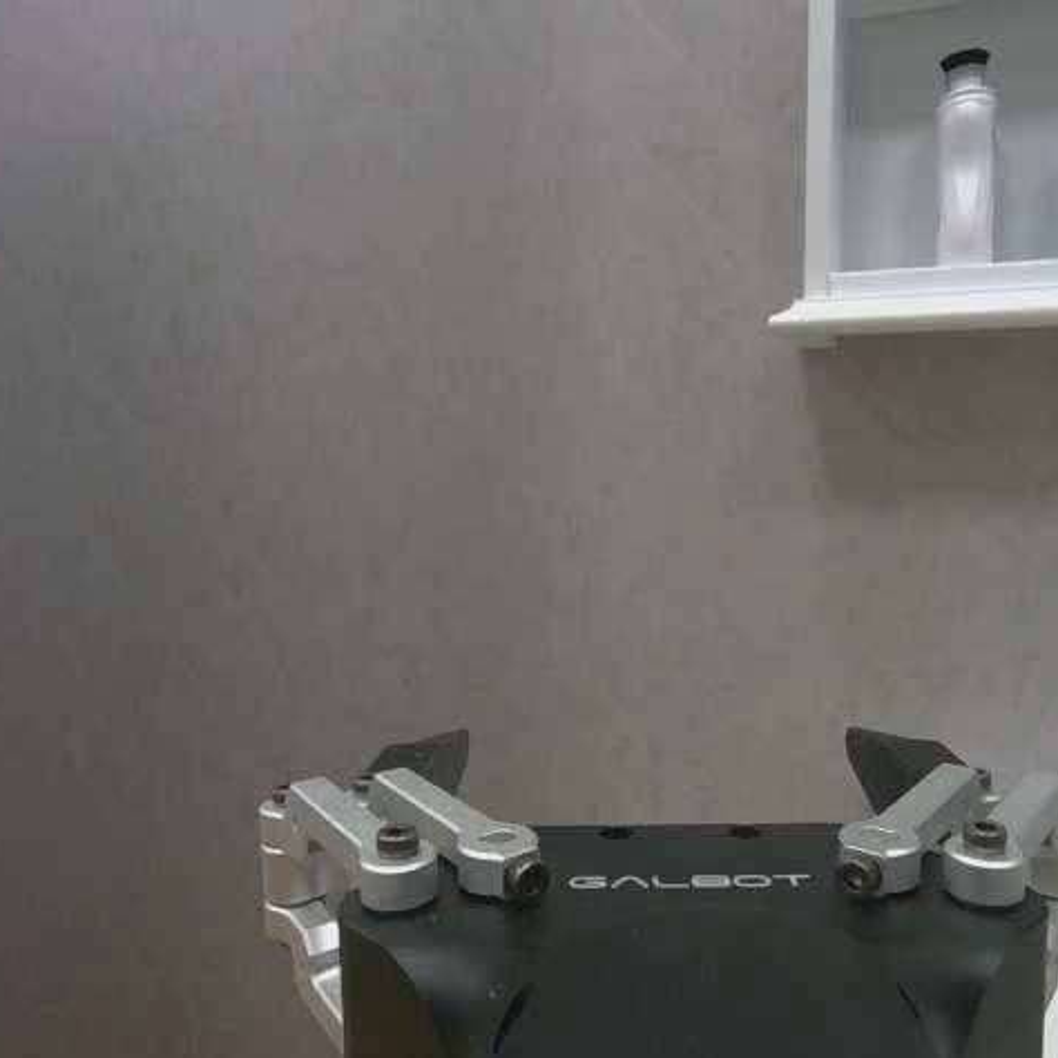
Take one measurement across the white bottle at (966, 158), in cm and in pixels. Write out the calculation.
Physical size ≈ 14.3 cm
Opposite edges: (966, 50), (966, 262)
Size in pixels = 262 − 50 = 212 px
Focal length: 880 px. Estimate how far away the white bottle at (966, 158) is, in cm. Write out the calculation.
Depth = focal length × physical size ÷ size in pixels = 880 × 14.3 ÷ 212 = 59.4 cm
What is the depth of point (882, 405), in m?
0.703
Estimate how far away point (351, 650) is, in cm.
92.7
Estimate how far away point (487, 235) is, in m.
0.812
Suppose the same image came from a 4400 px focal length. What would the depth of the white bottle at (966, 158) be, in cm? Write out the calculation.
Depth = focal length × physical size ÷ size in pixels = 4400 × 14.3 ÷ 212 = 296.8 cm
